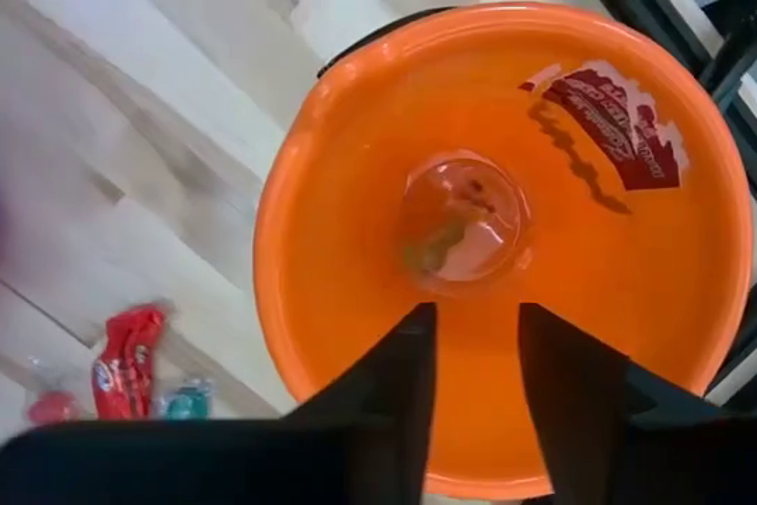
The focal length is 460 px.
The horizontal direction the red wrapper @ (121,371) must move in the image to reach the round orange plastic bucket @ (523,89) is right.
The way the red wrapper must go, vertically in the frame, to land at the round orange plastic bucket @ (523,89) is up.
